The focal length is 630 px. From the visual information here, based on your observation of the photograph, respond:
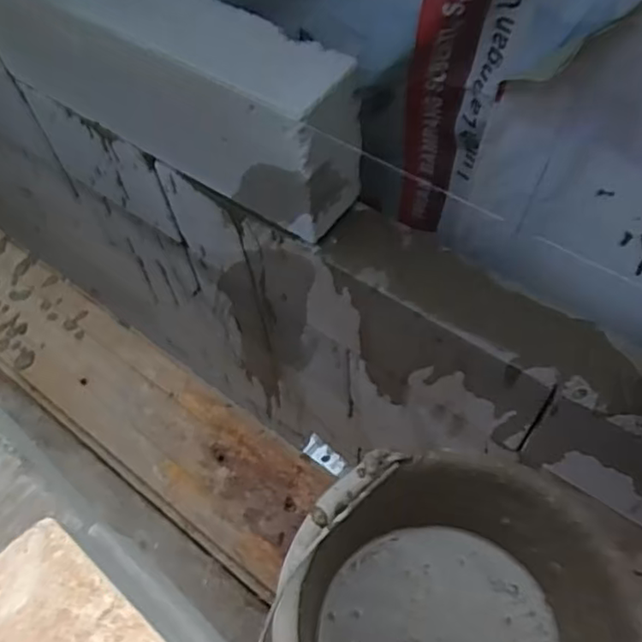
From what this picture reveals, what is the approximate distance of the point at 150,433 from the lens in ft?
2.150

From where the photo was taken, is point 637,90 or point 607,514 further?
point 607,514

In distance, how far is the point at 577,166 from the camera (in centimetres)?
70.6

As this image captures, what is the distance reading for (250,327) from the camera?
3.772ft

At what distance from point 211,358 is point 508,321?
95.8 cm

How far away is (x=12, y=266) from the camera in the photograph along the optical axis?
2.560 ft

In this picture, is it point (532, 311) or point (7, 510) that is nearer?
point (7, 510)

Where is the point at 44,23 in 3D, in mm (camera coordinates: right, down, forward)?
(-321, -345, 725)

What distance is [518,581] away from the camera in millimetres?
495

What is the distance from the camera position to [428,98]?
80.3 cm

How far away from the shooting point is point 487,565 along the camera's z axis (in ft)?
1.654

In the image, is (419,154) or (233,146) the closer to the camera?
(233,146)

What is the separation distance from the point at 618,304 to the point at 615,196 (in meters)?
0.129

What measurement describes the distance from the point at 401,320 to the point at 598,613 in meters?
0.383

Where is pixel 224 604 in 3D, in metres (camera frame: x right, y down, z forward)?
(-0.086, 0.252, 0.555)

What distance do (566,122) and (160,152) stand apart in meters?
0.504

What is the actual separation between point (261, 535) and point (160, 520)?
0.097 meters

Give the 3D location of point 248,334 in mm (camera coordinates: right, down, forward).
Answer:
(-137, 25, 1180)

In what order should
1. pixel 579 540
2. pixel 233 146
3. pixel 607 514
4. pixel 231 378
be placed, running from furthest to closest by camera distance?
pixel 231 378, pixel 607 514, pixel 233 146, pixel 579 540

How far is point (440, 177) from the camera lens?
34.99 inches

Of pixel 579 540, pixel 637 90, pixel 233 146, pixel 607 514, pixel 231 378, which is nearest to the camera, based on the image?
pixel 579 540

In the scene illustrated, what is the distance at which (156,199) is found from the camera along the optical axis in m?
0.960

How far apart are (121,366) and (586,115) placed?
0.568 meters
